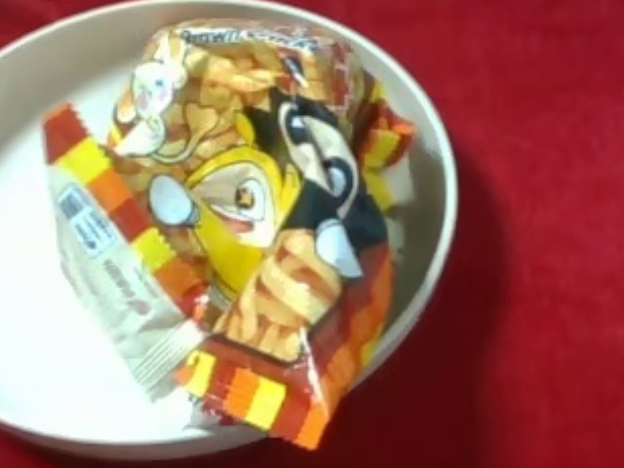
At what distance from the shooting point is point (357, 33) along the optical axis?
1.761ft

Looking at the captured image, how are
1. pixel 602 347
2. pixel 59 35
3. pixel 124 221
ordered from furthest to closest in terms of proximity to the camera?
pixel 59 35
pixel 602 347
pixel 124 221

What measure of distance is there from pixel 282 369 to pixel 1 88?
216 millimetres

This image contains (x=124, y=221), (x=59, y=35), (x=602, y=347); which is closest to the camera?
(x=124, y=221)

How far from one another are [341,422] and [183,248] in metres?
0.08

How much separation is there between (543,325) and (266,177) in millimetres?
112

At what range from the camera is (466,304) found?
44.1 cm

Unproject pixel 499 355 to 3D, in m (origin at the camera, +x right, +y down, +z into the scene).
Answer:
(0.066, 0.043, 0.426)

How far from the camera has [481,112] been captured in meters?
0.50

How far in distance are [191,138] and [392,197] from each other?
7.3 centimetres

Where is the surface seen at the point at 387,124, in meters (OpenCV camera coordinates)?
(0.027, -0.039, 0.440)

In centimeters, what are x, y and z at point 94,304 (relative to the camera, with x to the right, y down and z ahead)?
(-7.1, 2.3, 39.9)

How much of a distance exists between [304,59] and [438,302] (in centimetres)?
10.5

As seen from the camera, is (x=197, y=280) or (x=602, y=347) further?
(x=602, y=347)

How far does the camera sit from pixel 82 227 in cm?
38.8

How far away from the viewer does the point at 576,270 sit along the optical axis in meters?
0.45

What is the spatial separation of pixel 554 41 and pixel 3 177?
9.30 inches

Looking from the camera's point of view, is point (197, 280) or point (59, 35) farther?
point (59, 35)

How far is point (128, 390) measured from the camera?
0.42m

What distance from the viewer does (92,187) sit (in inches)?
15.11

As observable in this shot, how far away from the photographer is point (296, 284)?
350mm

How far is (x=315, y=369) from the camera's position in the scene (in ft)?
1.10

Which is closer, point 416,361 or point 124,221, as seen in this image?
point 124,221
